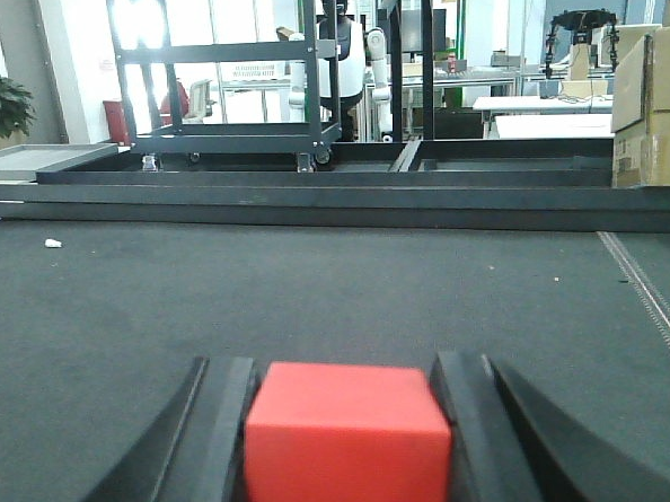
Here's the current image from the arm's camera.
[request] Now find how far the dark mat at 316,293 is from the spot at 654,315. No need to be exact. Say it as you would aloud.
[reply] Forty-three centimetres.
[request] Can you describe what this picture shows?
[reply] A gripper with dark fingers holds a red block over a dark grey surface, with black metal frames, white robotic equipment and cardboard boxes beyond it.
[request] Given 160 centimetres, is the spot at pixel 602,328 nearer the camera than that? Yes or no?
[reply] Yes.
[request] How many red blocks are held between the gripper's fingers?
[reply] One red block
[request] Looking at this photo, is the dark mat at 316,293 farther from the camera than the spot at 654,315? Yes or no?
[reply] Yes.
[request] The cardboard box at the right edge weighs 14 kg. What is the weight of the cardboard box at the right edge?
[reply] 14 kg
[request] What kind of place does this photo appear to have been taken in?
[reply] It looks like a robotics lab or workshop with frames, tables and equipment in the background.
